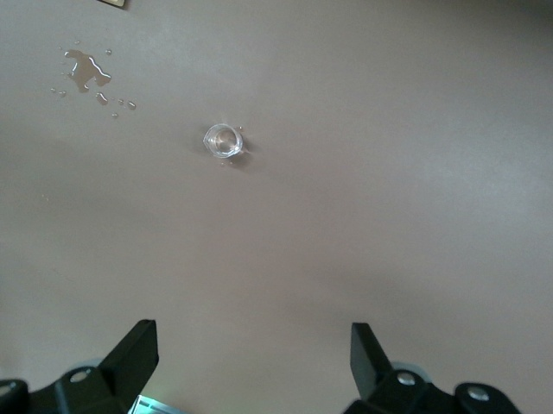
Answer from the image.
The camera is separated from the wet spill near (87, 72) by 53 cm.
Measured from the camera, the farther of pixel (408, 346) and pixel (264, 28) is pixel (408, 346).
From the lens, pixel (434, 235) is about 55 cm away.
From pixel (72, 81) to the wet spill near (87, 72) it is 3 cm.
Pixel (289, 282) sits 57 cm from the camera.
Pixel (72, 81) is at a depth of 53 cm.
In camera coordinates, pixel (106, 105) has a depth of 53 cm.
